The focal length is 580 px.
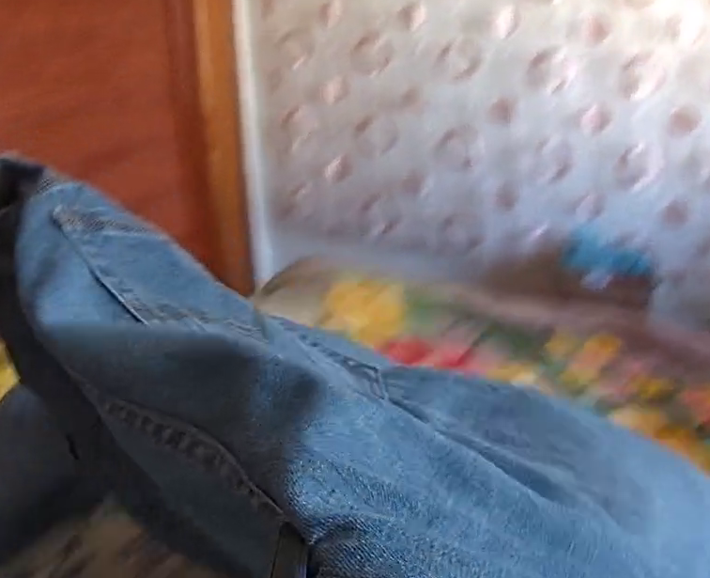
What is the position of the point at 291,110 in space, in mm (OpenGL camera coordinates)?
(-244, 721, -2237)

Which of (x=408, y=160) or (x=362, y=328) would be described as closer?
(x=362, y=328)

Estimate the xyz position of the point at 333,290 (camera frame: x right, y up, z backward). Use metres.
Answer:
(-0.052, -0.004, -1.426)

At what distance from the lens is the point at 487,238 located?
6.841 feet

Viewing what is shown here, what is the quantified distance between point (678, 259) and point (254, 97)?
1728 millimetres

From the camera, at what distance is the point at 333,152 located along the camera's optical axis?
2.23 m

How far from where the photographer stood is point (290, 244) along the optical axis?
2477mm

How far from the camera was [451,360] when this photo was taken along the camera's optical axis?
1185 millimetres

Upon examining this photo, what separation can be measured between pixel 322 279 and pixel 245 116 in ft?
3.73

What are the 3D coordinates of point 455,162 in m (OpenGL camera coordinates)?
(0.360, 0.465, -2.044)

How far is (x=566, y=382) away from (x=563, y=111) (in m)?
1.11

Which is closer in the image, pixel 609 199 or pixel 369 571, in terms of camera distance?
pixel 369 571

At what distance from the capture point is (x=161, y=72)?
121.4 centimetres

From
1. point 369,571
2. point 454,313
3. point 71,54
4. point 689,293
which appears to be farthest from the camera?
point 689,293

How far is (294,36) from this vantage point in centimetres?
211.4

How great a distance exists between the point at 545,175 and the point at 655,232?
43.0 cm

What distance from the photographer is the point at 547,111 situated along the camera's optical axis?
1840 millimetres

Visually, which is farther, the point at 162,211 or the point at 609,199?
the point at 609,199

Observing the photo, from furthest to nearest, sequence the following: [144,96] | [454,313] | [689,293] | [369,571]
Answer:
[689,293] > [454,313] > [144,96] > [369,571]

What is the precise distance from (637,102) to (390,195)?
3.217 feet

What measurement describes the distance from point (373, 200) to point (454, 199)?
1.061 ft

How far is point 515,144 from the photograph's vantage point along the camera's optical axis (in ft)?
6.32

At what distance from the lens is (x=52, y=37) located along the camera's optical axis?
3.045ft
